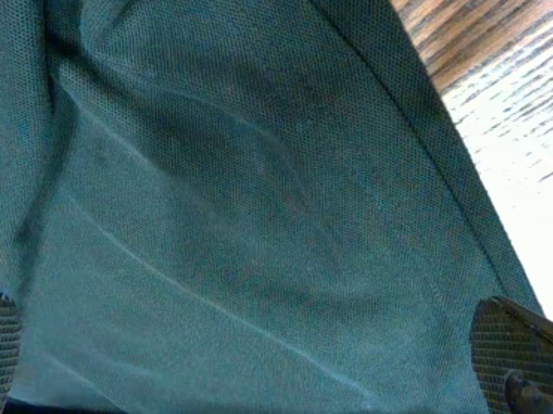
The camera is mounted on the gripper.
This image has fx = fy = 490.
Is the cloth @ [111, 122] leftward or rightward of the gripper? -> Left.
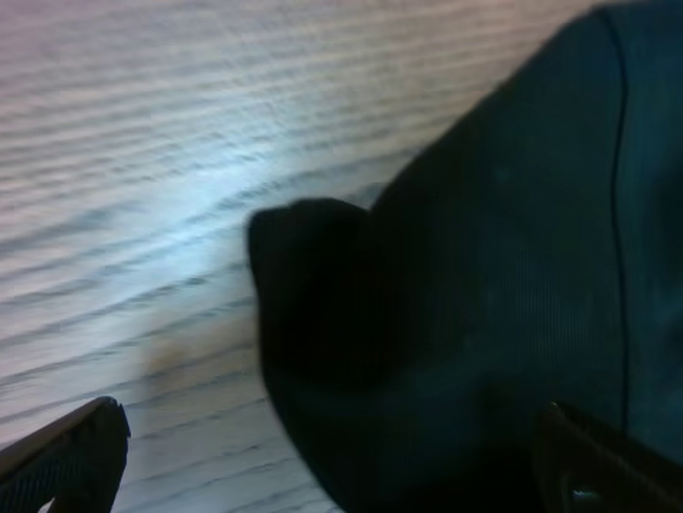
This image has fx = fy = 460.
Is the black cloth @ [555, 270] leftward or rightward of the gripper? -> Right.
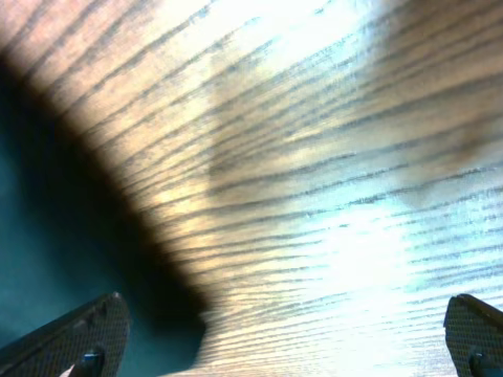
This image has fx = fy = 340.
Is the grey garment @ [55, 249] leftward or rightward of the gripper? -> Left.
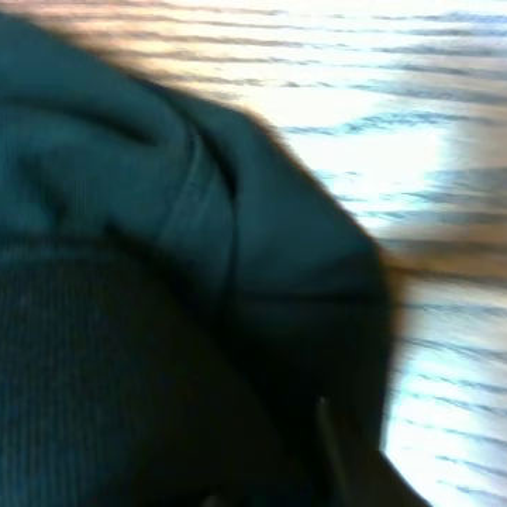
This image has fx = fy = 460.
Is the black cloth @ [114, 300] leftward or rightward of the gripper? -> Left.
